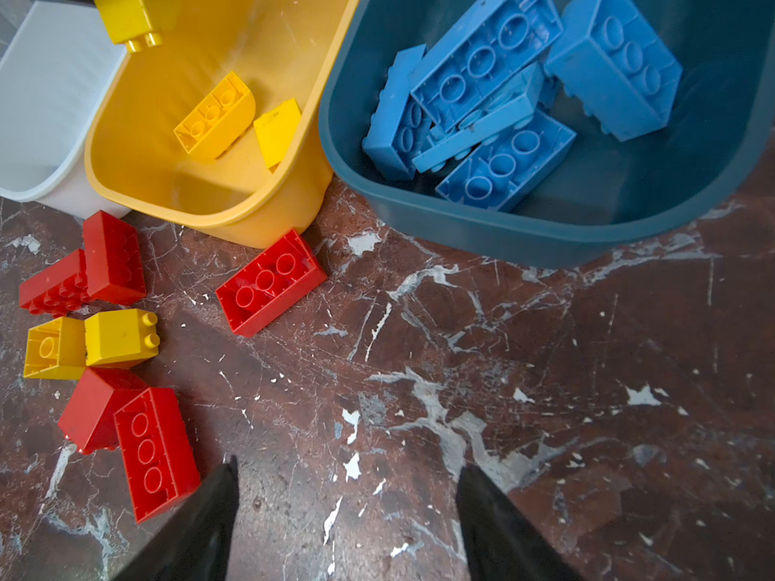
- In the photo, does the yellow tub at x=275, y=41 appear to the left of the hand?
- Yep
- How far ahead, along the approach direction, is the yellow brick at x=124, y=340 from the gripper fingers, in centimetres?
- Close to 12.7 cm.
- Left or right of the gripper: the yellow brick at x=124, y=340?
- From what I can see, left.
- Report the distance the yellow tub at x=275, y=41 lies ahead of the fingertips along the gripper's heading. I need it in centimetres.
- The yellow tub at x=275, y=41 is 27.6 cm ahead.
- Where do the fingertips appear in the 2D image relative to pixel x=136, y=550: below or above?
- The fingertips appear above pixel x=136, y=550 in the 2D image.
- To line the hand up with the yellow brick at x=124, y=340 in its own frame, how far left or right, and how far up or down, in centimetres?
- Go 14.7 cm left and 4.1 cm down.
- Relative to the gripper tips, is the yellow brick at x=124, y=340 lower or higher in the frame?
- In the frame, the yellow brick at x=124, y=340 appears higher than the gripper tips.
